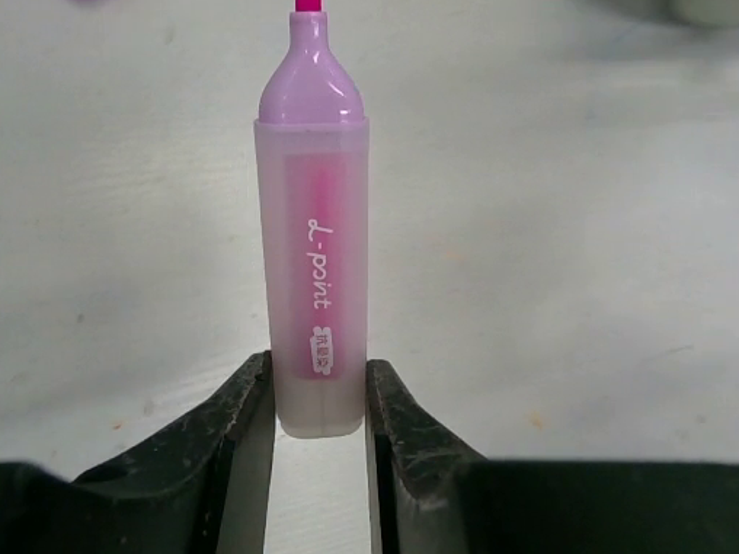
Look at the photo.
Estimate the camera's range to the pink highlighter at 312,245. No need to be exact. Roughly 12 cm.
Guess how far the spot at 458,383 is from the lens. No need to be exact. Roughly 29 cm.
I'd like the distance from the camera to the spot at 716,69. No need to be exact. Roughly 35 cm.
